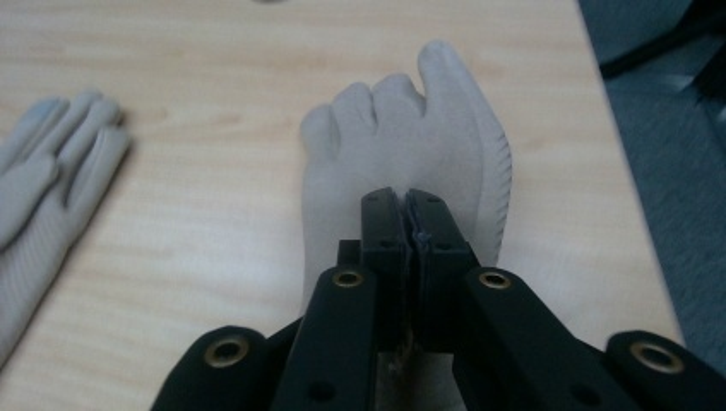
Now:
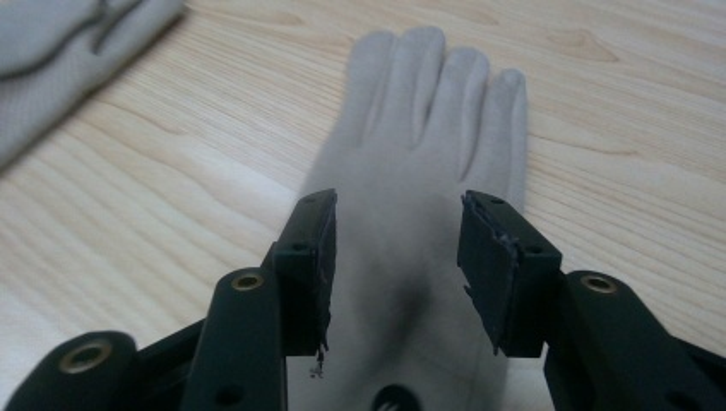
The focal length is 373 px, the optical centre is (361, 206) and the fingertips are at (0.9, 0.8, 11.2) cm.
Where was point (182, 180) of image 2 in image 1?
[191, 293]
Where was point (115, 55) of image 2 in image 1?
[85, 201]
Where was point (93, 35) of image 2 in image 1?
[59, 191]
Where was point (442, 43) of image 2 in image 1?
[366, 87]
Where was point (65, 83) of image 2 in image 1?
[50, 243]
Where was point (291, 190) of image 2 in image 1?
[292, 267]
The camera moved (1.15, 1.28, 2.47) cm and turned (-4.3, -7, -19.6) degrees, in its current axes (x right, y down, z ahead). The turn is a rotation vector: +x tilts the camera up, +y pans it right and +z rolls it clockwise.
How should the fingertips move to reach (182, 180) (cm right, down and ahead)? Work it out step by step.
Match in image 1: (191, 293)
Lens distortion: small
Corrected for the turn = (191, 293) rotated by (4.3, 7, 19.6) degrees = (231, 210)
Disparity in x = 231 - 182 = 49 px
Pixels from centre = 231 - 361 = -130 px
Depth = (focal length · move right - pixels from centre · move ahead) / disparity = (373 · 1.15 - (-130) · 2.47) / 49 = (428.95 - (-321.1)) / 49 = 750.05 / 49 = 15.3 cm
Right of the camera = (x - centre x) · depth / focal length = (182 - 361) · 15.3 / 373 = -7.3 cm
Down from the camera = (y - centre y) · depth / focal length = (180 - 206) · 15.3 / 373 = -1.1 cm
Offset = (right, down, depth) - fingertips = (-7.3, -1.1, 15.3) - (0.9, 0.8, 11.2) = (-8.2, -1.9, 4.1) cm
Is that point where the fingertips would close? no
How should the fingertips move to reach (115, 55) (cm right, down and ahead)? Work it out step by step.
Match in image 1: (85, 201)
Lens distortion: small
Corrected for the turn = (85, 201) rotated by (4.3, 7, 19.6) degrees = (167, 96)
Disparity in x = 167 - 115 = 52 px
Pixels from centre = 167 - 361 = -194 px
Depth = (focal length · move right - pixels from centre · move ahead) / disparity = (373 · 1.15 - (-194) · 2.47) / 52 = (428.95 - (-479.18)) / 52 = 908.13 / 52 = 17.5 cm
Right of the camera ≈ -11.7 cm
Down from the camera ≈ -7.2 cm
Offset = (right, down, depth) - fingertips = (-11.7, -7.2, 17.5) - (0.9, 0.8, 11.2) = (-12.6, -8.0, 6.3) cm
Is that point where the fingertips would close? no
